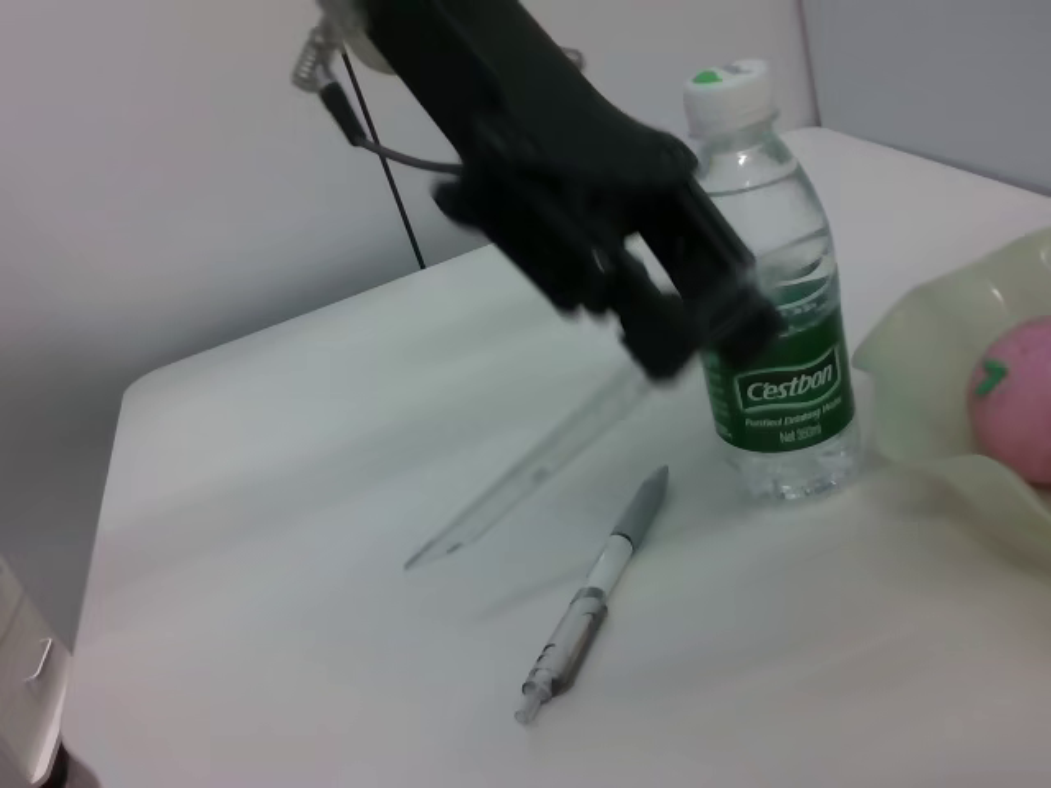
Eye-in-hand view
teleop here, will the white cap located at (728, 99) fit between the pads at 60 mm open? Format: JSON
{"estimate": true}
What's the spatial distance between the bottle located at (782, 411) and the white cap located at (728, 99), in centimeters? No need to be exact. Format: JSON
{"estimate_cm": 12}
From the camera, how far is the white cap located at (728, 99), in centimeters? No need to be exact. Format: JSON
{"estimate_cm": 35}
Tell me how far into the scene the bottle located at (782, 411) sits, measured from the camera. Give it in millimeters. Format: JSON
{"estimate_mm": 402}
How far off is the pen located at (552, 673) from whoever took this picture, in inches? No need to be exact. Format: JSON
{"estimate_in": 15}
